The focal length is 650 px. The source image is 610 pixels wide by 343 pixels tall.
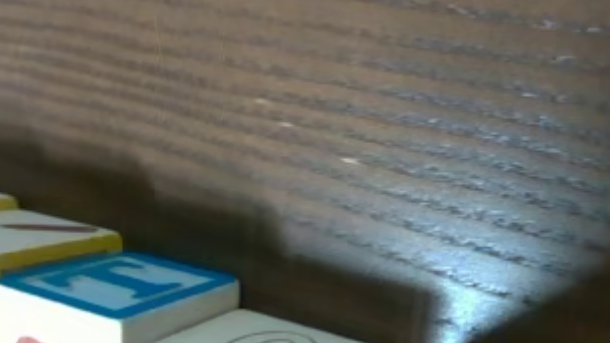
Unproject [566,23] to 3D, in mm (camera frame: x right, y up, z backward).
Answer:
(37, 21, -90)

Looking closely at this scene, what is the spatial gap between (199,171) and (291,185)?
2.1 centimetres

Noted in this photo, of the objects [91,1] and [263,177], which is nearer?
[263,177]

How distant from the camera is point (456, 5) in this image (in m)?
0.099

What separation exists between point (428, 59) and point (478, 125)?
13mm

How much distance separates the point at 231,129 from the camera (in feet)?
0.406

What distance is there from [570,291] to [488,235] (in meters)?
0.015

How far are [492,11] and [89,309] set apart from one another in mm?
76

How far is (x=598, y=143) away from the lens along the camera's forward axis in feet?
0.290

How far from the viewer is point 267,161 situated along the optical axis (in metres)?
0.120

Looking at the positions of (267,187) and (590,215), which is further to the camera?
(267,187)

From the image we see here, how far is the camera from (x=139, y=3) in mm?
134

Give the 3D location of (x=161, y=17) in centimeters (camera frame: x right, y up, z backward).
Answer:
(-2.6, 2.9, -13.1)

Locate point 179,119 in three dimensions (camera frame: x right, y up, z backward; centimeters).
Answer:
(-2.3, 1.0, -13.0)

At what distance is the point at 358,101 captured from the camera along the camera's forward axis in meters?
0.109

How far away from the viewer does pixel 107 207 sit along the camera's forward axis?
0.467 ft

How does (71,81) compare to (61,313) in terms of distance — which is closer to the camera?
(61,313)

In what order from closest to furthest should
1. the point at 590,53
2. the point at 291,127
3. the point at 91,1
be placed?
the point at 590,53
the point at 291,127
the point at 91,1

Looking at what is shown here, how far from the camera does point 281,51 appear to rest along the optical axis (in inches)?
4.60

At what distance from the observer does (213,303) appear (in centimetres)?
11.7

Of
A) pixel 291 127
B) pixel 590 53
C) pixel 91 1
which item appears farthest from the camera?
pixel 91 1

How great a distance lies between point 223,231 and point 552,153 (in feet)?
0.207
